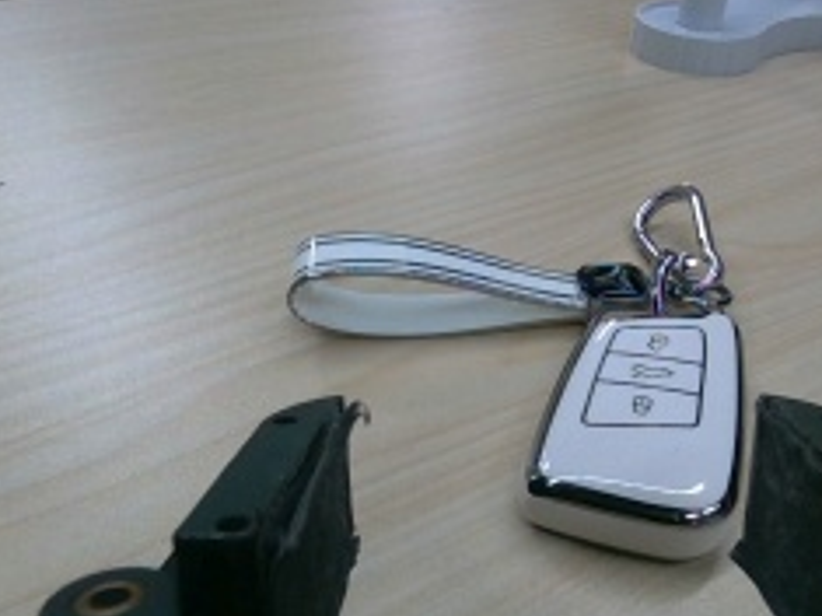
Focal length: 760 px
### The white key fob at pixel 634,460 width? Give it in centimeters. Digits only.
3.7

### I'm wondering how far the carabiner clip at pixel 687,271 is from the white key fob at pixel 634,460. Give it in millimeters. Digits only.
80

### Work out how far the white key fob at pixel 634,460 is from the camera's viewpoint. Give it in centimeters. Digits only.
14.3

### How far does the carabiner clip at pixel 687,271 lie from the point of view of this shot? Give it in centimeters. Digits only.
20.4

